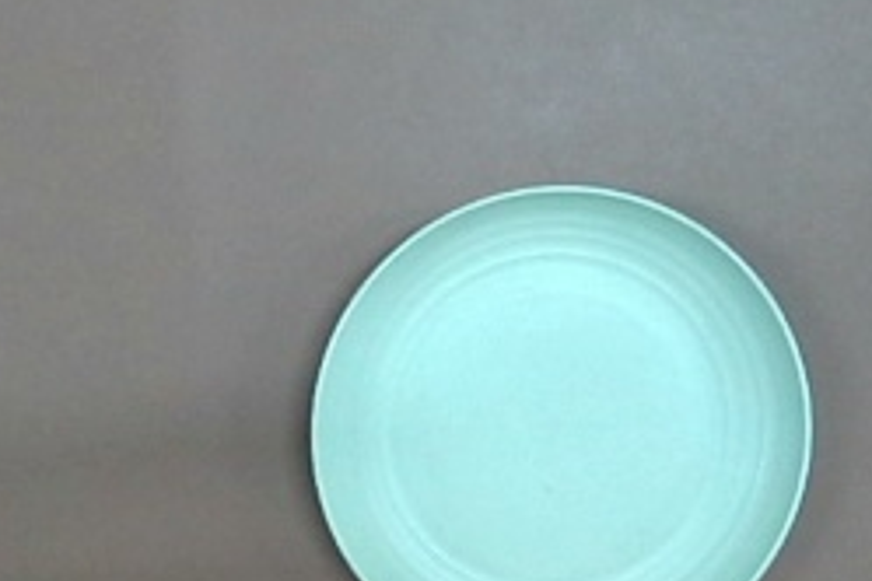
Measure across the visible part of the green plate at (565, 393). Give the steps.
Actual size: about 22.7 cm
Edges: (313, 430), (810, 430)
Apparent size = 810 - 313 = 497 px
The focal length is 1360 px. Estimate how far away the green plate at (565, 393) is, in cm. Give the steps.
Distance from the camera = focal length * actual size / apparent size = 1360 * 22.7 / 497 = 62.1 cm
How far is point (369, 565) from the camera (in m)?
0.635
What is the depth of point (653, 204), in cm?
61.2
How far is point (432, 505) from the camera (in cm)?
63.9
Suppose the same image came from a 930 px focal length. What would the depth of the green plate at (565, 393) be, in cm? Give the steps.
Distance from the camera = focal length * actual size / apparent size = 930 * 22.7 / 497 = 42.5 cm
